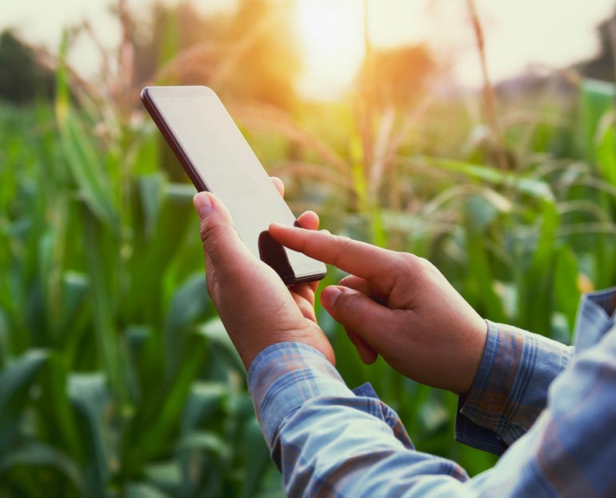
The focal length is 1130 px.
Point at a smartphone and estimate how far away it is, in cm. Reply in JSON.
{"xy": [227, 173], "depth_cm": 63.2}
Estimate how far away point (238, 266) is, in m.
0.54
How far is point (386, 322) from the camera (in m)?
0.57
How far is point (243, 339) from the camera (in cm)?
53.1
